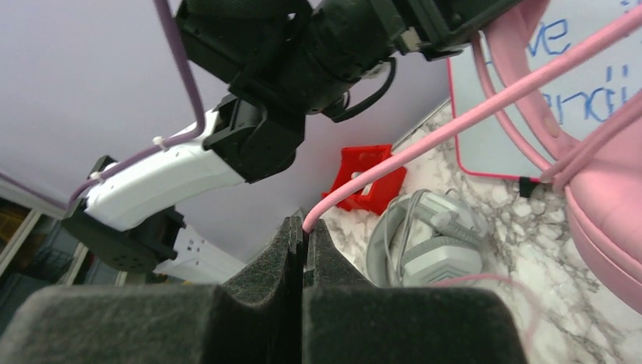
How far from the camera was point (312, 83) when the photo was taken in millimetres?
236

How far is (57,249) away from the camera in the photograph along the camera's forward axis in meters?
2.104

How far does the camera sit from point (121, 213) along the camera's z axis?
357 millimetres

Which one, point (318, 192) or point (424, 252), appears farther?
point (318, 192)

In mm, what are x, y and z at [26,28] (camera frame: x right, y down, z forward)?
(-467, -243, 528)

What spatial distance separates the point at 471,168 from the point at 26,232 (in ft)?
8.306

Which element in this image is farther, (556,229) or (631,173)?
(556,229)

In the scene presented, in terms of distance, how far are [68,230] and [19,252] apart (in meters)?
2.195

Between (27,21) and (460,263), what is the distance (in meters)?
0.739

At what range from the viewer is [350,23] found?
0.195 meters

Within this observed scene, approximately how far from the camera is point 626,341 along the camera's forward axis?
34.9 cm

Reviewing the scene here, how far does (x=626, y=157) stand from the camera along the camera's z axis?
0.463ft

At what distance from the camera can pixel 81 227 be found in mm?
355

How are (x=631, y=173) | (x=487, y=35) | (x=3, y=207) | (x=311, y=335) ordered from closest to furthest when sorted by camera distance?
(x=311, y=335)
(x=631, y=173)
(x=487, y=35)
(x=3, y=207)

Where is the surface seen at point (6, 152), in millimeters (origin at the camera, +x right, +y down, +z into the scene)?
(-606, -57, 641)

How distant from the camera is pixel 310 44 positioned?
218mm

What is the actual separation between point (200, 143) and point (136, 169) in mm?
88

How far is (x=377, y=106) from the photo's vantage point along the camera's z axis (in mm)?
735

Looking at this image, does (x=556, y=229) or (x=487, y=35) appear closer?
(x=487, y=35)

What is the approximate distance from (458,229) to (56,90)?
706mm

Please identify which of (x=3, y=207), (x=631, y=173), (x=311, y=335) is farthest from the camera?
(x=3, y=207)

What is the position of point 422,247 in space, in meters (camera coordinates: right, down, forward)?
(0.138, 0.089, 0.459)

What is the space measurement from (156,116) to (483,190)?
612mm
